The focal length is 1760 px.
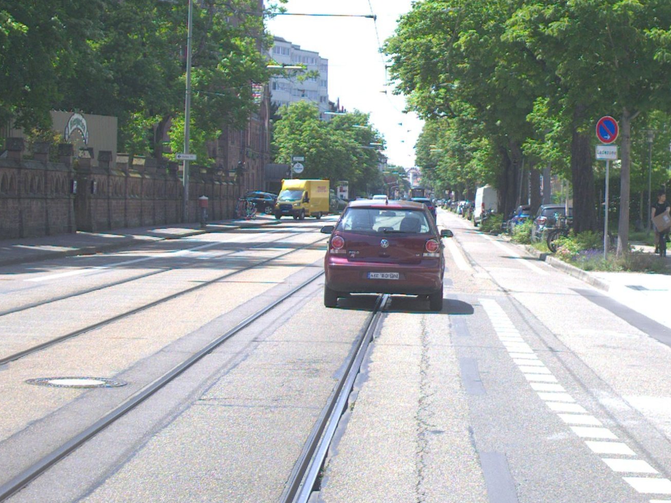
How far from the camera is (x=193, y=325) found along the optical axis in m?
20.2

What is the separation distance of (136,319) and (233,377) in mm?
6448

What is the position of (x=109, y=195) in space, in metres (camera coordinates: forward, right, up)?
(61.95, -7.90, 1.96)

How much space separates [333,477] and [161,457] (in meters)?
1.03

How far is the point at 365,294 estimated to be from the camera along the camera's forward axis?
2347 cm

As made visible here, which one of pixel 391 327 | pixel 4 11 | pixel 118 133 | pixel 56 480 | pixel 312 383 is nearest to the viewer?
pixel 56 480

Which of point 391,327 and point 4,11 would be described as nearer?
point 391,327

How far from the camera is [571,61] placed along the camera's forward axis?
42.1m

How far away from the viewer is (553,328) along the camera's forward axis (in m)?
21.2

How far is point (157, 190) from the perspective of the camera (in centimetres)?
7199

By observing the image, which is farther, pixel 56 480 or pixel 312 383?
pixel 312 383

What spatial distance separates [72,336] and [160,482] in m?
9.18

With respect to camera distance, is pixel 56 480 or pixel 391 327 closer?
pixel 56 480

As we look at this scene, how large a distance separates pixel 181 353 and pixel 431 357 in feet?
7.74

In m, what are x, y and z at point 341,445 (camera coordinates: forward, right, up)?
(10.77, 0.04, -1.17)

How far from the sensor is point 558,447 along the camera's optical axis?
425 inches

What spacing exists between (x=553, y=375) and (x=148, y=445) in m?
5.75

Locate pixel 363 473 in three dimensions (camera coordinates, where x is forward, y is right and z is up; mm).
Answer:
(9686, 156, -1209)

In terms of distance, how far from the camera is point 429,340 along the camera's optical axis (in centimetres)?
1871

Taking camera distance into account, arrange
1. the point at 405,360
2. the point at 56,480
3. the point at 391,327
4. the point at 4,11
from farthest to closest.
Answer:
1. the point at 4,11
2. the point at 391,327
3. the point at 405,360
4. the point at 56,480

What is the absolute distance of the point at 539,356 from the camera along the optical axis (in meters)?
17.2

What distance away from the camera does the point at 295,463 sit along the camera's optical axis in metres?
9.93

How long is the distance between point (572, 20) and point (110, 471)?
30688 mm
